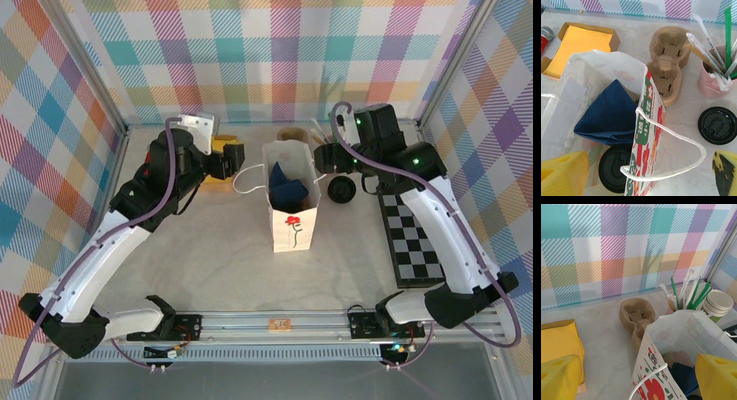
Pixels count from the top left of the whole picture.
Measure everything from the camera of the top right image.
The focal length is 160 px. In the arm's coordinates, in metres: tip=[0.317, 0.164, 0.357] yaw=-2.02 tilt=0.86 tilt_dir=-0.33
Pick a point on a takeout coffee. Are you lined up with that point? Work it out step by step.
Takeout coffee: pixel (615, 168)
Going straight down, the gripper lands at: (669, 164)
Offset right in the image ~ -0.099 m
Offset up in the image ~ -0.008 m
Image right, in the arm's axes = (cos(yaw), sin(yaw)) = (cos(-2.02), sin(-2.02)) = (-0.434, -0.901)
Image up, in the arm's axes = (-sin(yaw), cos(yaw)) = (0.901, -0.434)
Move = offset right * image right + offset up * image up = -0.099 * (-0.434, -0.901) + (-0.008) * (0.901, -0.434) = (0.036, 0.093) m
Target = tip + move = (0.317, 0.164) + (0.036, 0.093) = (0.353, 0.257) m
Length of the move = sqrt(0.036**2 + 0.093**2) = 0.100 m
Lined up (within 0.02 m)? 0.100 >= 0.02, so no
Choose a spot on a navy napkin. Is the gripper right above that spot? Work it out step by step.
Navy napkin: pixel (610, 112)
Going straight down, the gripper lands at: (669, 164)
Offset right in the image ~ -0.102 m
Offset up in the image ~ 0.093 m
Image right, in the arm's axes = (cos(yaw), sin(yaw)) = (cos(-2.02), sin(-2.02)) = (-0.434, -0.901)
Image up, in the arm's axes = (-sin(yaw), cos(yaw)) = (0.901, -0.434)
Move = offset right * image right + offset up * image up = -0.102 * (-0.434, -0.901) + 0.093 * (0.901, -0.434) = (0.128, 0.052) m
Target = tip + move = (0.317, 0.164) + (0.128, 0.052) = (0.445, 0.216) m
Length of the move = sqrt(0.128**2 + 0.052**2) = 0.138 m
Lined up (within 0.02 m)? 0.138 >= 0.02, so no
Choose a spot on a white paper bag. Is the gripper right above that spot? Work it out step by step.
White paper bag: pixel (564, 102)
Going straight down, the gripper lands at: (669, 164)
Offset right in the image ~ -0.138 m
Offset up in the image ~ 0.082 m
Image right, in the arm's axes = (cos(yaw), sin(yaw)) = (cos(-2.02), sin(-2.02)) = (-0.434, -0.901)
Image up, in the arm's axes = (-sin(yaw), cos(yaw)) = (0.901, -0.434)
Move = offset right * image right + offset up * image up = -0.138 * (-0.434, -0.901) + 0.082 * (0.901, -0.434) = (0.134, 0.089) m
Target = tip + move = (0.317, 0.164) + (0.134, 0.089) = (0.451, 0.253) m
Length of the move = sqrt(0.134**2 + 0.089**2) = 0.161 m
Lined up (within 0.02 m)? 0.161 >= 0.02, so no
